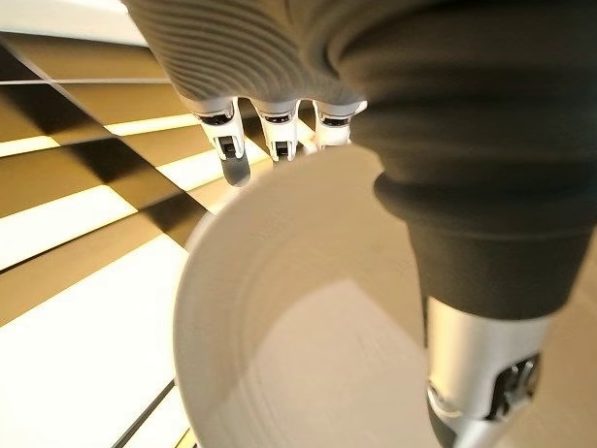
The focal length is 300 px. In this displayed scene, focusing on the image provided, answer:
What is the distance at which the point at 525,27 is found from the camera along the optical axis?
4.1 cm

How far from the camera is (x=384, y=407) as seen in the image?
0.126 meters

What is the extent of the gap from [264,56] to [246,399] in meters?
0.146

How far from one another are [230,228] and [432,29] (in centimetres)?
9.3

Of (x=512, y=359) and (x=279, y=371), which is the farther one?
(x=279, y=371)

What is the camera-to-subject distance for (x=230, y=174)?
6.30 inches

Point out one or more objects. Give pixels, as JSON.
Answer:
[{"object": "plate", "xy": [306, 341]}]

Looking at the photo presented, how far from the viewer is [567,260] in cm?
5.4

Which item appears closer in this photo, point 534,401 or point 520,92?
point 520,92

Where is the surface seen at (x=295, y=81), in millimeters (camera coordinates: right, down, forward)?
(-1, -37, 82)

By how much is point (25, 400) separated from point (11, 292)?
111 millimetres

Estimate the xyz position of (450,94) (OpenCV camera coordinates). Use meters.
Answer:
(0.024, -0.020, 0.049)

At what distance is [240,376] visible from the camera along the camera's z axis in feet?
0.487

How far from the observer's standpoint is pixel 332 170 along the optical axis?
11.3 cm

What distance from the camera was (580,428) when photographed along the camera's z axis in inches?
3.51

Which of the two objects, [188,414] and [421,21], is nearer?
[421,21]

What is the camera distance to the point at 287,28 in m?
0.063

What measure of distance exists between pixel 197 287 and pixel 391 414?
98 mm
